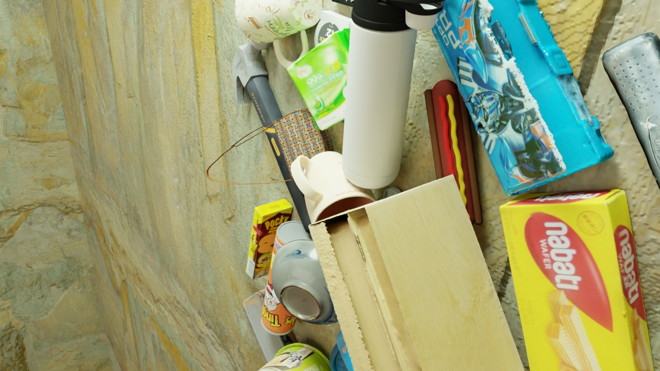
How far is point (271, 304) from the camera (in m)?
0.759
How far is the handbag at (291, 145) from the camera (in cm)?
68.4
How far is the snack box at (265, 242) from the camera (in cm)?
80.9
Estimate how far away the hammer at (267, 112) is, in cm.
73.1
